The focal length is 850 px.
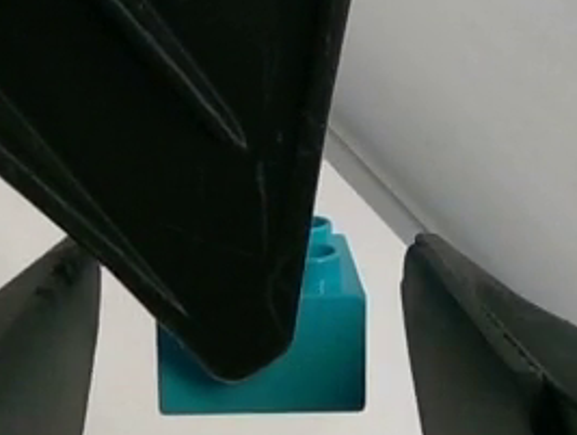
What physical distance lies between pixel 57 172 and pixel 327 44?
1.45 inches

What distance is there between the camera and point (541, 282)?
61.0 cm

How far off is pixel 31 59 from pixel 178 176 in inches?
0.92

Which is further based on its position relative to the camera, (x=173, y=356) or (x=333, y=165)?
(x=333, y=165)

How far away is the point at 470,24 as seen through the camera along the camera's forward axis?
586mm

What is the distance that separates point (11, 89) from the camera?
98 millimetres

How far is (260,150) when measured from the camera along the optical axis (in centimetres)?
10.8

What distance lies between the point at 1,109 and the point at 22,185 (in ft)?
0.034

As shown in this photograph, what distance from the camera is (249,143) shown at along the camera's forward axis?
0.351ft

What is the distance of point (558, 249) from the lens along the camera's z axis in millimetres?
591

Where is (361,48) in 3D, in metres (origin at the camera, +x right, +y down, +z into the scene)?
(0.058, -0.133, 0.663)

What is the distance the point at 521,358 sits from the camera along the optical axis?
94mm

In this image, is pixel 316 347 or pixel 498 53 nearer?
pixel 316 347

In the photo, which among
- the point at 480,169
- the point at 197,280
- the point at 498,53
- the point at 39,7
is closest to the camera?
the point at 39,7

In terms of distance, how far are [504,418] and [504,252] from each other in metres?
0.546

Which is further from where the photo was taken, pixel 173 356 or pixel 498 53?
pixel 498 53

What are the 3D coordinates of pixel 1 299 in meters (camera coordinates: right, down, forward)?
(-0.038, 0.011, 0.114)

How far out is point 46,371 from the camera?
0.112 metres

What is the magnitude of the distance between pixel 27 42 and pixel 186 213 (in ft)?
0.098

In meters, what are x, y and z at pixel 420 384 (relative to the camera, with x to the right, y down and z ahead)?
(0.021, 0.026, 0.139)

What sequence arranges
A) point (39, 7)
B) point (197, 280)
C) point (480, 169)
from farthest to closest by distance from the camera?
point (480, 169)
point (197, 280)
point (39, 7)

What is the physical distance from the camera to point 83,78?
9.8cm
